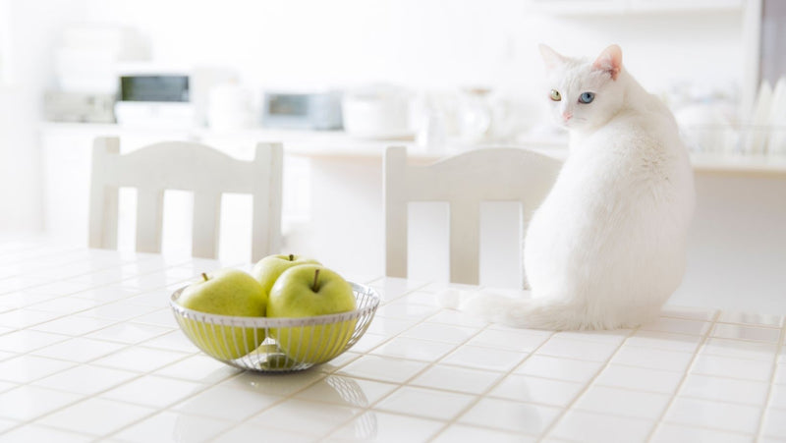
Could you figure out which of the spot at pixel (x=619, y=157) and the chair backrest @ (x=184, y=177) is farther away? Reply in plain English.
The chair backrest @ (x=184, y=177), by depth.
Quick one: depth of the green apple @ (x=309, y=304)? Roughly is fine. Reply in plain English.
1.4 metres or so.
What's the depth of the wire fruit bowl in this frame? Roughly is fine. Reply in plain English.
That's 1.4 metres.
What depth does the camera see the white cat at? Roughly is fine. Reply in plain English.
I'd estimate 1.6 metres.
How far does the white cat @ (x=601, y=208) sit from the chair backrest @ (x=184, y=177)? Roughly is fine. Reply in plain English.
Looks like 0.9 metres.
Which one is closer up, the spot at pixel (x=252, y=312) or the spot at pixel (x=770, y=230)? Reply in plain English.
I'd say the spot at pixel (x=252, y=312).
In this picture, how far from the camera is the spot at pixel (x=568, y=304)? Roughly is fine. Reply in plain English.
It's about 1.6 metres away.
dist the green apple @ (x=309, y=304) to the spot at pixel (x=619, y=157)? Roughly is fine. Reply in plain English.
I'd say 0.4 metres.
